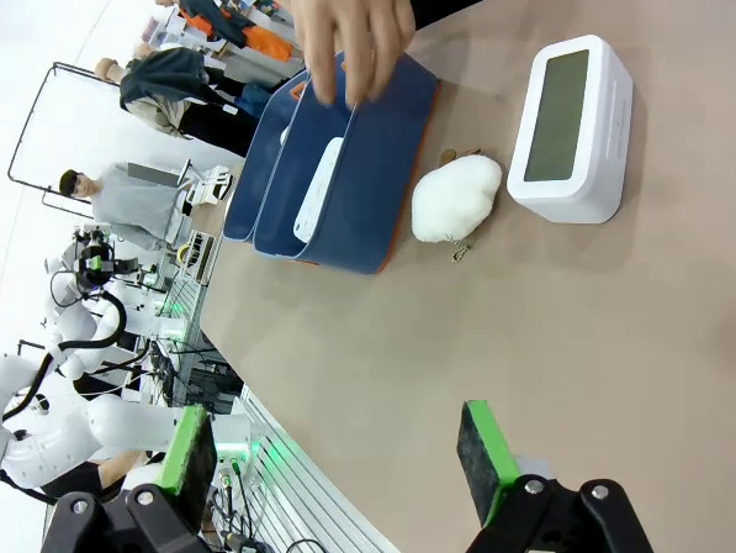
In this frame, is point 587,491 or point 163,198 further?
point 163,198

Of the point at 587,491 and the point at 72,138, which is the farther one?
the point at 72,138

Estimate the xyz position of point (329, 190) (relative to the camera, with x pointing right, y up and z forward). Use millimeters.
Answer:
(-38, 84, 434)

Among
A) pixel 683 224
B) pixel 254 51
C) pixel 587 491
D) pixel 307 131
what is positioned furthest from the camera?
pixel 254 51

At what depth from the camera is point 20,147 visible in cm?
267.1

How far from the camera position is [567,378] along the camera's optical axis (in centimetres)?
27.3

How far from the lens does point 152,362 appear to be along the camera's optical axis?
2.568 meters

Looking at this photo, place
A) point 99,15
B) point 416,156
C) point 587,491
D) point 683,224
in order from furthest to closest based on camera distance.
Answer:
point 99,15, point 416,156, point 683,224, point 587,491

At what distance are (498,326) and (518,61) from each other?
264 millimetres

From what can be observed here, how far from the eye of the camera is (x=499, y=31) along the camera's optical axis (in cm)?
42.7

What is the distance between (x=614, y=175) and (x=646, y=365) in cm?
12.5

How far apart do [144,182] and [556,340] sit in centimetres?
271.6

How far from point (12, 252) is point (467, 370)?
385.8 cm

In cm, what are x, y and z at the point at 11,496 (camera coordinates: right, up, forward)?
(-295.1, -178.1, 248.3)

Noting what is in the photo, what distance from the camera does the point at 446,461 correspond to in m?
0.339

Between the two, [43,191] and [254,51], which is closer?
[254,51]

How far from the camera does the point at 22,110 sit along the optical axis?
2.582m

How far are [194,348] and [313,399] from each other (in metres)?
1.684

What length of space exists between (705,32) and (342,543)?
797 mm

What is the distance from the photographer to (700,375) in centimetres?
19.8

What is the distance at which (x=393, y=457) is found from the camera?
393 millimetres

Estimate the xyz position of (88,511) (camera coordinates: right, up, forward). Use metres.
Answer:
(-0.062, -0.052, 0.075)

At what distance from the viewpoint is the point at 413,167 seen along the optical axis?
1.605ft
